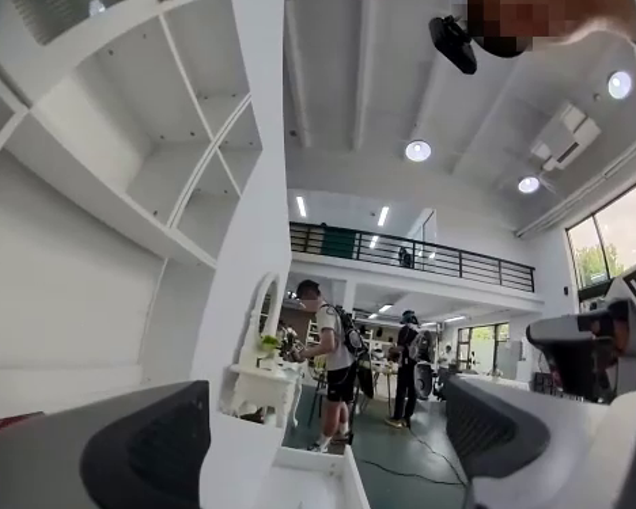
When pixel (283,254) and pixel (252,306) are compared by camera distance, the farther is pixel (283,254).
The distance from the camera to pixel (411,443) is one hundred sixty-three centimetres.
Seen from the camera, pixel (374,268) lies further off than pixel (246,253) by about three hundred three centimetres.
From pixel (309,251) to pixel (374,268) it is one hundred fifty-eight centimetres.
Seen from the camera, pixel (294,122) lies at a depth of five hundred three centimetres.
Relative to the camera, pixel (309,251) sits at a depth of four hundred ninety centimetres.
